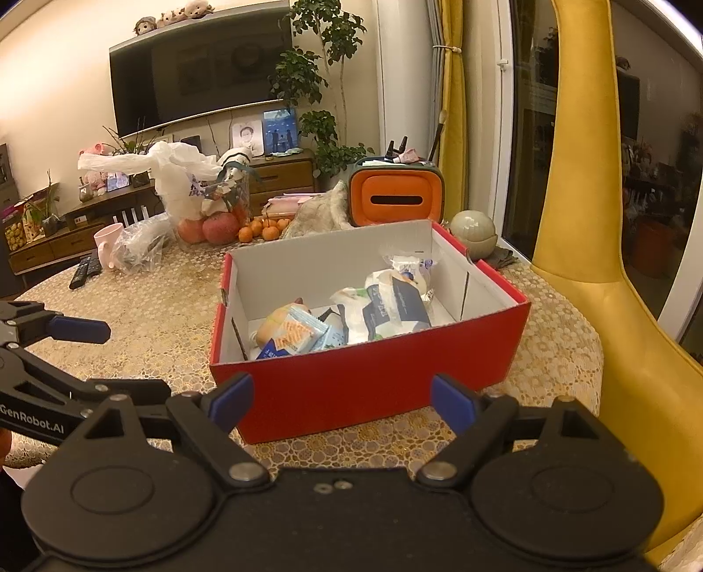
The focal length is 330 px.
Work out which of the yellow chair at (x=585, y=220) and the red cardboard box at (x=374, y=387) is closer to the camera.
Should be the red cardboard box.
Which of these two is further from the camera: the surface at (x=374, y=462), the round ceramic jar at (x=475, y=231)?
The round ceramic jar at (x=475, y=231), I'd say.
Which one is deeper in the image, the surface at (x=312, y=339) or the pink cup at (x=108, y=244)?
It would be the pink cup at (x=108, y=244).
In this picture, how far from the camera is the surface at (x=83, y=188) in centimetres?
Close to 161.2 centimeters.
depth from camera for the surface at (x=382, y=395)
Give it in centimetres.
The camera is 27.7 centimeters from the surface at (x=382, y=395).
